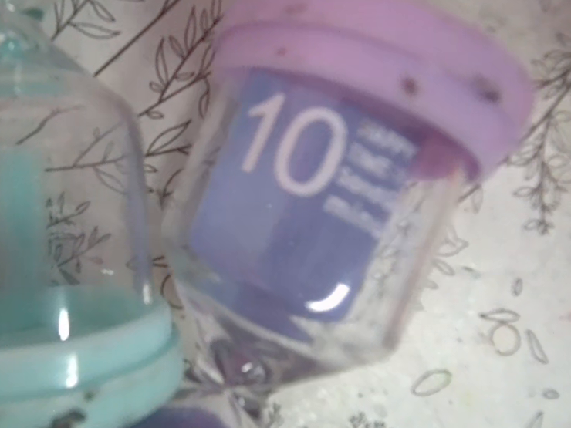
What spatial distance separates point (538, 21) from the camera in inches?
4.46

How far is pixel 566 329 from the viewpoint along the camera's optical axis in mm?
119

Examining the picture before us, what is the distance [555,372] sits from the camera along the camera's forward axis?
0.119m

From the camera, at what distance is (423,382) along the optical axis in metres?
0.111

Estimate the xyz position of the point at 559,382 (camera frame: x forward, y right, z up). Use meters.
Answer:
(0.119, 0.050, -0.030)

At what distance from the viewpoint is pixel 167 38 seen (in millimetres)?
92

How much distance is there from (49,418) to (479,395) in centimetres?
8.7

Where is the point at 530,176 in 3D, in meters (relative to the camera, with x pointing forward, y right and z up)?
(0.115, 0.044, 0.007)

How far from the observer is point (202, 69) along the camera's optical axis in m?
0.094

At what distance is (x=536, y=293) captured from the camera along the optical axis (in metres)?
0.117

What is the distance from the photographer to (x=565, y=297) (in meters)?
0.119

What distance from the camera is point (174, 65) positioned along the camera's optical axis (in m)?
0.093

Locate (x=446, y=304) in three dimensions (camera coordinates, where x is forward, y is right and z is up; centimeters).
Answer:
(11.1, 2.8, -1.6)
